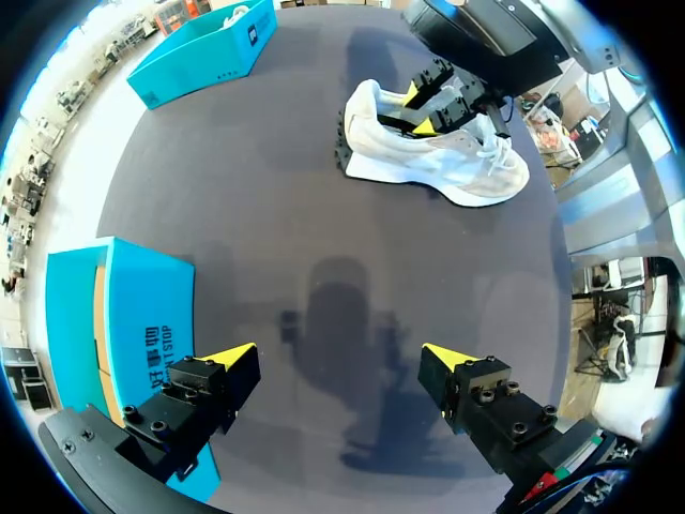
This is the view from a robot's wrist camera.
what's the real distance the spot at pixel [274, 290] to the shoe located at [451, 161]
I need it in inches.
9.9 inches
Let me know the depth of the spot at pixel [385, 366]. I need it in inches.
9.5 inches
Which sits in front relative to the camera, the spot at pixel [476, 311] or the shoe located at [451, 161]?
the shoe located at [451, 161]
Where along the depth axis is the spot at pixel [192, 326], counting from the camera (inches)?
9.5 inches
